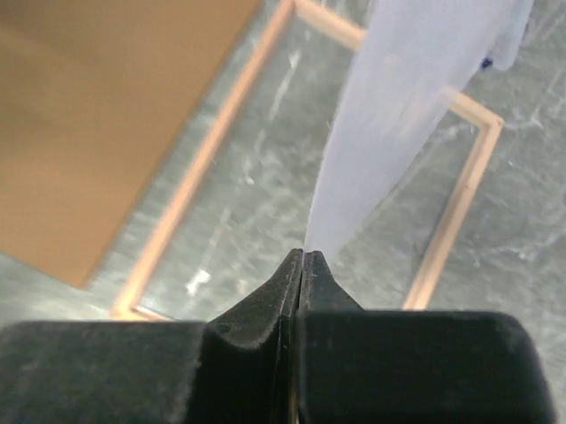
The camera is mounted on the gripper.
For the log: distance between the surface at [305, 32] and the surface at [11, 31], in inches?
12.7 inches
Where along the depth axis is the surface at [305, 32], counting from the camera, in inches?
18.9 inches
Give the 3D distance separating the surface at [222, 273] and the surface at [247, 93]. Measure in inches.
8.6 inches
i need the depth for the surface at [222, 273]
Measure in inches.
18.2 inches
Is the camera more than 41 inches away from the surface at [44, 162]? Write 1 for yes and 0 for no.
0
